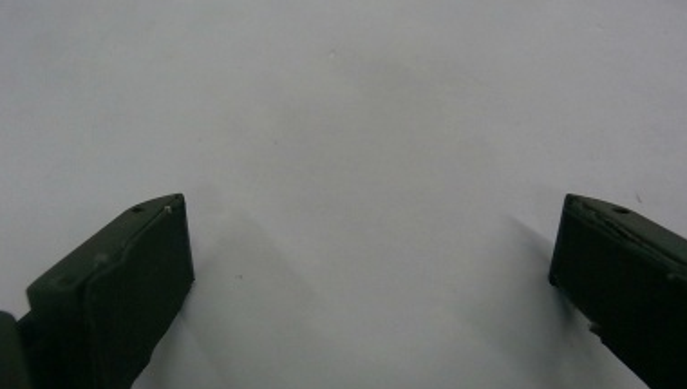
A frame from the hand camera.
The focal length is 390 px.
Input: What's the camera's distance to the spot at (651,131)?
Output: 11.8 centimeters from the camera.
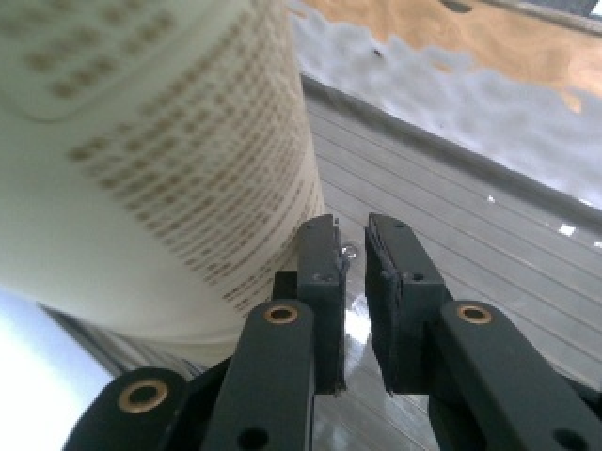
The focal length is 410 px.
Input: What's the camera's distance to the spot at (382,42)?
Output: 17.2 centimeters from the camera.
